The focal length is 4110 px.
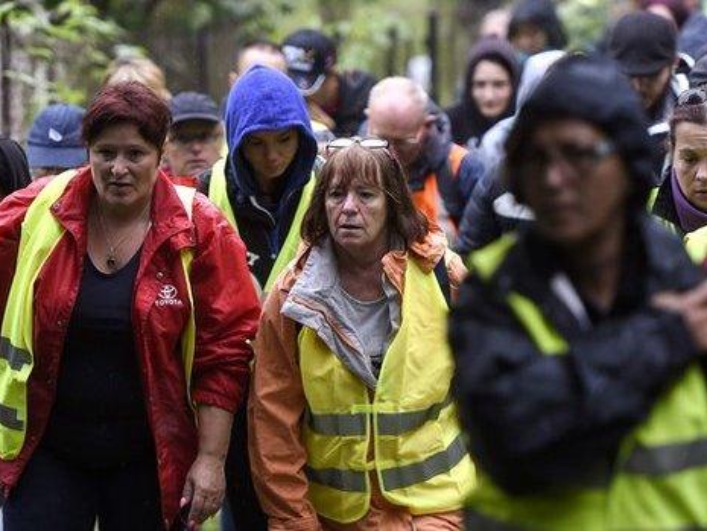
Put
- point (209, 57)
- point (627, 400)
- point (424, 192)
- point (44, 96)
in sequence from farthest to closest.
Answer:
point (209, 57)
point (44, 96)
point (424, 192)
point (627, 400)

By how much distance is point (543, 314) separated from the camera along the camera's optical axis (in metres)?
6.71

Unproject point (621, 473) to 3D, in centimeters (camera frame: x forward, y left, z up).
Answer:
(672, -44, -34)

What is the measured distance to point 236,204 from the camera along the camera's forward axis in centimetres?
1345

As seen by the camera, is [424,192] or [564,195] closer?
[564,195]

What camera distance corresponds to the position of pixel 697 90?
12592 millimetres

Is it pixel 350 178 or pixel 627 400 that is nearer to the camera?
pixel 627 400

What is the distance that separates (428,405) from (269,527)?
0.64m

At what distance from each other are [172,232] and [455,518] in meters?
1.10

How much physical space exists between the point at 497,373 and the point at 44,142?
852 centimetres

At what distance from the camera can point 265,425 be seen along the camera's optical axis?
11.2 meters

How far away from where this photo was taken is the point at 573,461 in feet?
21.7

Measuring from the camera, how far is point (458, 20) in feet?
132

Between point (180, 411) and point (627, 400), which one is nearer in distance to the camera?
point (627, 400)

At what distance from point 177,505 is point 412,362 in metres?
0.81

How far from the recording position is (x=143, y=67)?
17736 millimetres

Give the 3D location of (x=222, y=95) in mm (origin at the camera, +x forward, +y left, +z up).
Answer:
(27330, 870, 1133)

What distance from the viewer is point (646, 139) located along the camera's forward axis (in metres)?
6.94

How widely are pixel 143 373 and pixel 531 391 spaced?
4566 mm

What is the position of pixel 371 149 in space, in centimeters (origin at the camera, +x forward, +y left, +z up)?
(1159, -5, 33)

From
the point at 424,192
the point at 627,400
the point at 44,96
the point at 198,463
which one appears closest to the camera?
the point at 627,400

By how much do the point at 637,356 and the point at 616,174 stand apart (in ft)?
1.14

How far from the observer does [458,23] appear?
4040 cm
